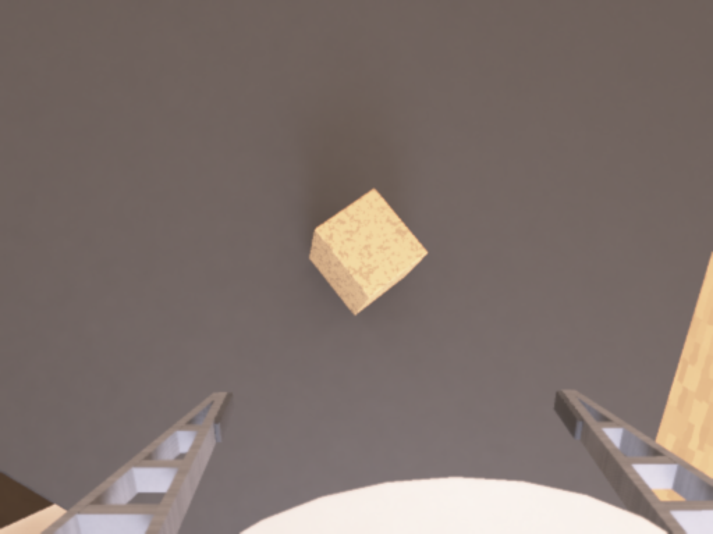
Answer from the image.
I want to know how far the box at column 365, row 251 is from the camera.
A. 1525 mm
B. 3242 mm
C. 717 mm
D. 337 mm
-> D.
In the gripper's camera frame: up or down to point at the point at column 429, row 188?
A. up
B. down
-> A.
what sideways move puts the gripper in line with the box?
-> 4 mm left
